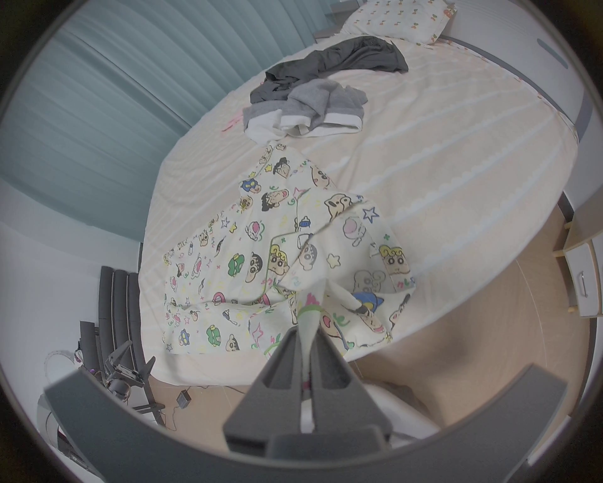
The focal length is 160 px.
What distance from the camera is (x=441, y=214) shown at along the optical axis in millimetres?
189

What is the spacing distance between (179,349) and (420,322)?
0.515 metres

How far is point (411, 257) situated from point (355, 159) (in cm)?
19.5

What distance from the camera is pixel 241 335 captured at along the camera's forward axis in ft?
0.804

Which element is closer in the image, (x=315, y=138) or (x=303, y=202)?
(x=303, y=202)

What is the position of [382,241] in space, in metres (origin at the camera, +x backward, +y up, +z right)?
(-0.210, 0.000, 0.111)

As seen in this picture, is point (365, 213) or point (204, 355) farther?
point (204, 355)

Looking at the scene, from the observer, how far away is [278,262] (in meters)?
0.258

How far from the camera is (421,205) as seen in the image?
20.4 centimetres

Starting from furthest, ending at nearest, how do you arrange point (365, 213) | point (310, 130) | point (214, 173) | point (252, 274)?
point (214, 173), point (310, 130), point (252, 274), point (365, 213)

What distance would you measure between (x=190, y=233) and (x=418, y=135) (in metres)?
0.615

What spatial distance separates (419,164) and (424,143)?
0.187 ft

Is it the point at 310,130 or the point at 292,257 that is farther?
the point at 310,130

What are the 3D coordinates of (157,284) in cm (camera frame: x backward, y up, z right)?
(-45.8, -15.5, -52.3)

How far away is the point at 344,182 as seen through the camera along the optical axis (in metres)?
0.270

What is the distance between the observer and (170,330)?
33.5 cm

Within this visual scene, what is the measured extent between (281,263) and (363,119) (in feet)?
1.136

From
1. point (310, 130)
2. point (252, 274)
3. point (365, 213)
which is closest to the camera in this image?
point (365, 213)

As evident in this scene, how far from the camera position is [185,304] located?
0.350m

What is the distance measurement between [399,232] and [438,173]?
5.11 inches

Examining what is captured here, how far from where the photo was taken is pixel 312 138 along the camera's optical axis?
1.080 feet

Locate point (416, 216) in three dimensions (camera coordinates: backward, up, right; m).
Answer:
(-0.203, 0.037, 0.166)

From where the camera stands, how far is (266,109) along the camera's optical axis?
1.139 feet
